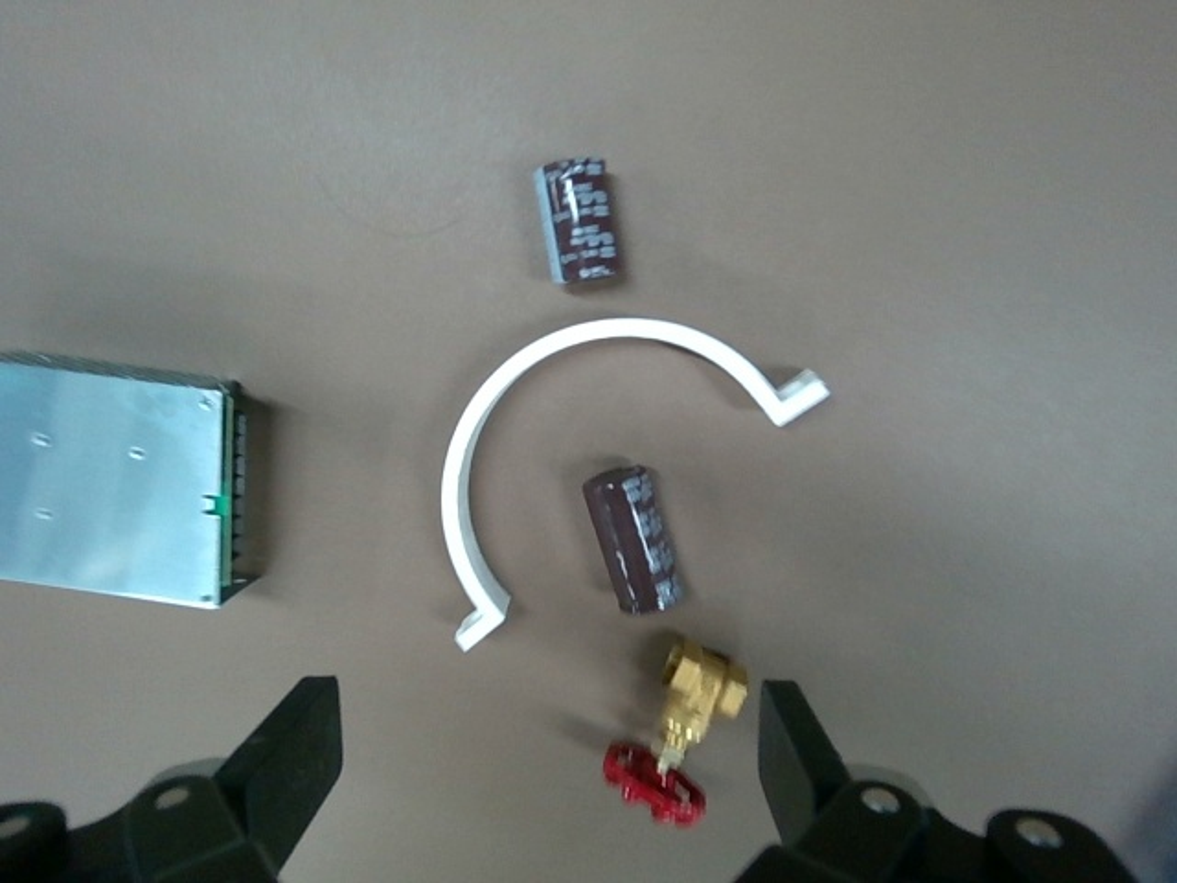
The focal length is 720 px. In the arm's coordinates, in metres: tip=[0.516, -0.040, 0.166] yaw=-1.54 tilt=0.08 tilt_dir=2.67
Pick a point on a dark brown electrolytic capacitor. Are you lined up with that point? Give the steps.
Dark brown electrolytic capacitor: at (618, 495)
Spot straight below the gripper: (586, 523)
Error right in the picture ≈ 0.016 m
Error up in the picture ≈ 0.020 m
Picture right, in the arm's axes = (cos(yaw), sin(yaw)) = (cos(-1.54), sin(-1.54)) = (0.031, -1.000)
Picture up, in the arm's axes = (-sin(yaw), cos(yaw)) = (1.000, 0.031)
Move = error right × picture right + error up × picture up = 0.016 × (0.031, -1.000) + 0.020 × (1.000, 0.031) = (0.020, -0.015) m
Goal = tip + move = (0.516, -0.040) + (0.020, -0.015) = (0.536, -0.055) m
Distance to move = √(0.020² + (-0.015)²) = 0.025 m
Lined up (within 0.02 m)? 0.025 ≥ 0.02, so no
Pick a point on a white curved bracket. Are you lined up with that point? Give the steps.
White curved bracket: at (786, 403)
Spot straight below the gripper: (586, 523)
Error right in the picture ≈ 0.086 m
Error up in the picture ≈ 0.058 m
Picture right, in the arm's axes = (cos(yaw), sin(yaw)) = (cos(-1.54), sin(-1.54)) = (0.031, -1.000)
Picture up, in the arm's axes = (-sin(yaw), cos(yaw)) = (1.000, 0.031)
Move = error right × picture right + error up × picture up = 0.086 × (0.031, -1.000) + 0.058 × (1.000, 0.031) = (0.061, -0.084) m
Goal = tip + move = (0.516, -0.040) + (0.061, -0.084) = (0.577, -0.124) m
Distance to move = √(0.061² + (-0.084)²) = 0.104 m
Lined up (within 0.02 m)? 0.104 ≥ 0.02, so no
